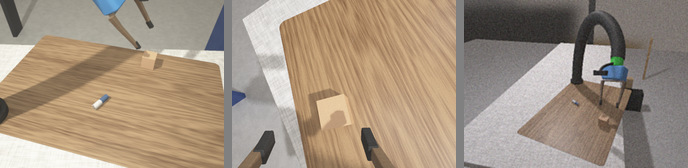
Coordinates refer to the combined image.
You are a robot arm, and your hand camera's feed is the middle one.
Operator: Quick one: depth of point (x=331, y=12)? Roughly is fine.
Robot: 11 in
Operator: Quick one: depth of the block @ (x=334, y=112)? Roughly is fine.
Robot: 8 in
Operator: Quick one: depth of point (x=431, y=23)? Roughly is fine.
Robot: 9 in
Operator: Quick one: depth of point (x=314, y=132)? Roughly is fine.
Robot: 9 in
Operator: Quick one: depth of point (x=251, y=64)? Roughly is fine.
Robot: 53 in
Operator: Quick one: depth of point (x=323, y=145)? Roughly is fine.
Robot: 9 in
